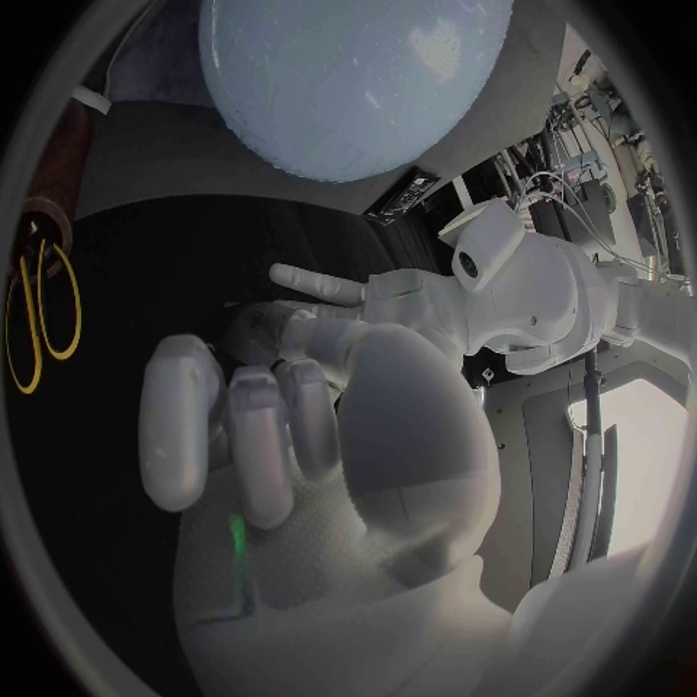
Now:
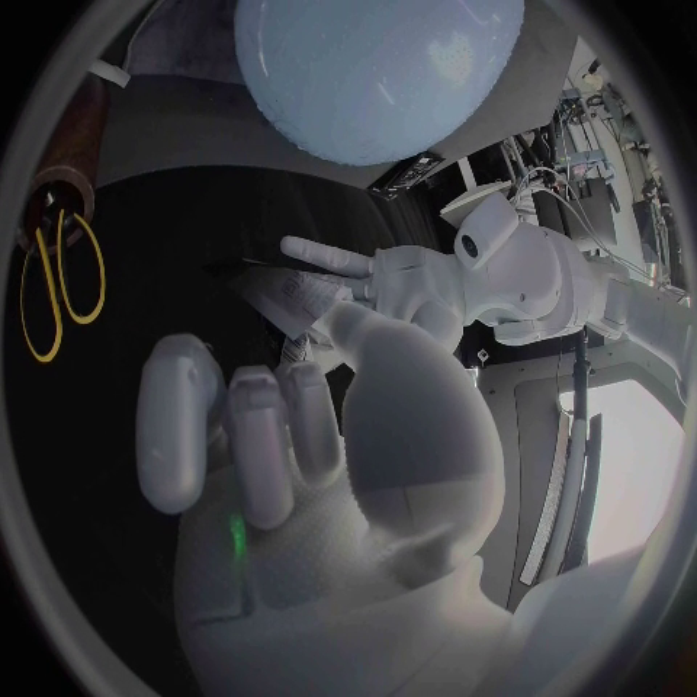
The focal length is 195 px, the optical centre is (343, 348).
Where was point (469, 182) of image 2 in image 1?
[465, 201]
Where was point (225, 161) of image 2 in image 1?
[212, 191]
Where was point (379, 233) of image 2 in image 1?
[380, 262]
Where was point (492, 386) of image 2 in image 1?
[500, 406]
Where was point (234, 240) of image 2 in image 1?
[229, 271]
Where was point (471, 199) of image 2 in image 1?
[468, 218]
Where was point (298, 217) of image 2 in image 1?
[295, 247]
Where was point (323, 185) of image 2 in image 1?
[319, 214]
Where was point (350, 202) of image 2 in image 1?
[348, 230]
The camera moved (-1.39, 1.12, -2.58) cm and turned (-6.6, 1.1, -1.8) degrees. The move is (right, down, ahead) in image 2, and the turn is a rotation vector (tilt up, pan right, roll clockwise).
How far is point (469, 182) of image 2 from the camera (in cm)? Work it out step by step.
Same point in image 1: (465, 201)
Lens distortion: too large to triangulate
Estimated depth: about 118.3 cm
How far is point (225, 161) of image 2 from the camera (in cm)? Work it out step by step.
Same point in image 1: (212, 191)
Lens distortion: too large to triangulate
Estimated depth: about 21.9 cm
